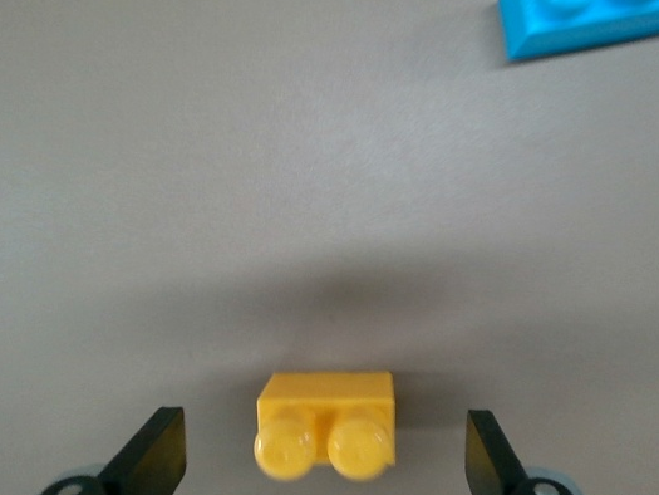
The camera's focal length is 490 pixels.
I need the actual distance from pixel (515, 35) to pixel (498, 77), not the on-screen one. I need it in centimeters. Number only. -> 2.2
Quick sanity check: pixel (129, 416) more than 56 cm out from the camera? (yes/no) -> No
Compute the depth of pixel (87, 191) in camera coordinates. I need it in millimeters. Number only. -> 258
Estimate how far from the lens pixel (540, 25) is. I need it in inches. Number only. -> 7.9
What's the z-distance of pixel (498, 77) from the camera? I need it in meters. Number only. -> 0.238
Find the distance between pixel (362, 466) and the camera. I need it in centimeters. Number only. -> 20.1
